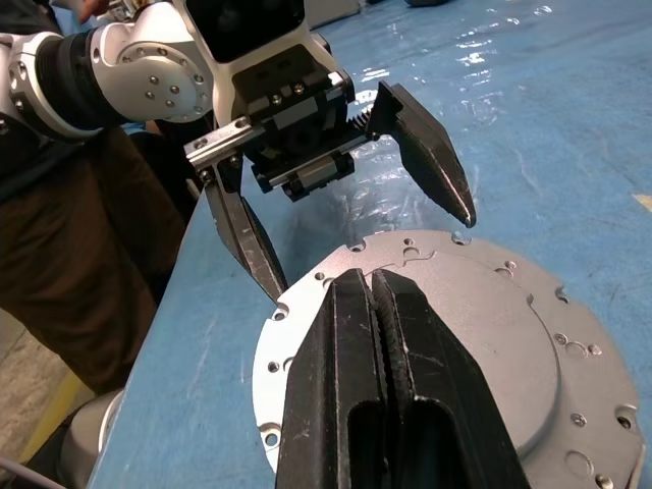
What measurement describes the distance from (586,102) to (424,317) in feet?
0.908

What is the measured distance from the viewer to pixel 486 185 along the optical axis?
233 millimetres

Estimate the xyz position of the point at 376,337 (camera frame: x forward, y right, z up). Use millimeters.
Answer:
(69, 9, -16)

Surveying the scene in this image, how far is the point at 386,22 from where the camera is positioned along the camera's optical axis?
24.69 inches

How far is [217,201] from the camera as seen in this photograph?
159mm

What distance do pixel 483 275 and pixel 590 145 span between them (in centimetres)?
18.0

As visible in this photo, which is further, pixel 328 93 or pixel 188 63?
pixel 188 63

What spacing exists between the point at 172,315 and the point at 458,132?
0.233 m

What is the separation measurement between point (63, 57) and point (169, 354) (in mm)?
184

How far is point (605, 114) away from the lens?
250 millimetres

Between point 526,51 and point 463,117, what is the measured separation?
131 mm

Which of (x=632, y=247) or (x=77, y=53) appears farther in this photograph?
(x=77, y=53)

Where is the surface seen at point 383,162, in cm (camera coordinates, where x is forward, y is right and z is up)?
(29.0, 4.4, 6.1)

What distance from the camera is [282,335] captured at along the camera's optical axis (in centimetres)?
10.9

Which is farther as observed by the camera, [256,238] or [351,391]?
[256,238]

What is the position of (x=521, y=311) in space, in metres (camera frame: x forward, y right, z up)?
(0.100, 0.050, -0.016)

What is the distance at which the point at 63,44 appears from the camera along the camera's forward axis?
0.233 m

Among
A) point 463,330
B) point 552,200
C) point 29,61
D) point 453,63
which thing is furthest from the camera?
point 453,63

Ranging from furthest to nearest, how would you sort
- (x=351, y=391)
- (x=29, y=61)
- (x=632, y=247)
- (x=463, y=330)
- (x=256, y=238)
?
(x=29, y=61)
(x=632, y=247)
(x=256, y=238)
(x=463, y=330)
(x=351, y=391)

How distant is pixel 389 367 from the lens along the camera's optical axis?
6.7 centimetres

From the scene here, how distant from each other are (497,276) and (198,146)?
12.5 centimetres

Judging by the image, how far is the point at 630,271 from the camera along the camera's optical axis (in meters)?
0.162

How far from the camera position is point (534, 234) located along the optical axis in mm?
193
